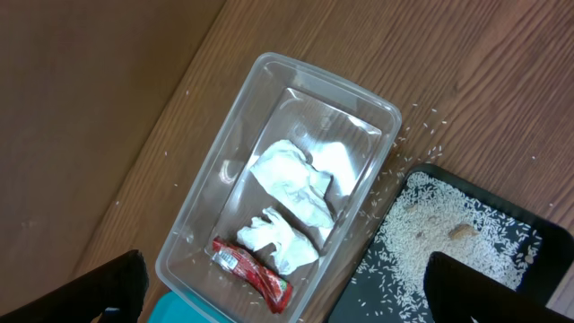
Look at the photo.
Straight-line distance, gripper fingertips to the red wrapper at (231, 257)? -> ~0.353m
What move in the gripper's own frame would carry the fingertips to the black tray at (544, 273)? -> 0.296m right, then 0.183m down, then 0.177m forward
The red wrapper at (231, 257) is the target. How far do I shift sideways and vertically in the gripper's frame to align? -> 0.078m left, then 0.232m down
